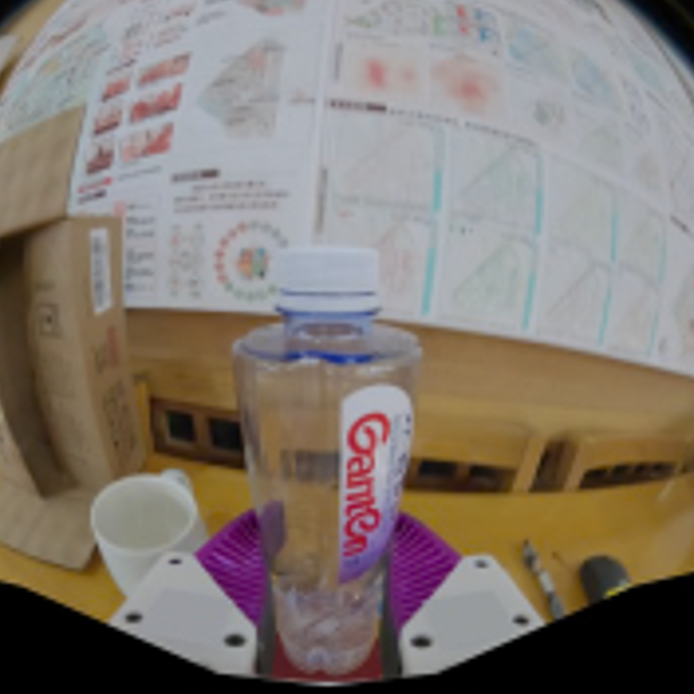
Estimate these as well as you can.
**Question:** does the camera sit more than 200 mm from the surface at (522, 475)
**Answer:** yes

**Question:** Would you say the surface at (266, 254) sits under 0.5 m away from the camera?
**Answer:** yes

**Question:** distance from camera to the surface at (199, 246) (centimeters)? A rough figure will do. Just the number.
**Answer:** 35

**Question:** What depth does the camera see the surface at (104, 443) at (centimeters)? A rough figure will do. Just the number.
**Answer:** 26

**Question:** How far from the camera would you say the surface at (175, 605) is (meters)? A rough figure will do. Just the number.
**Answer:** 0.06

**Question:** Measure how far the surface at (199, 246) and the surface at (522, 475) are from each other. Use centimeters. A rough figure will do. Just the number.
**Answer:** 48

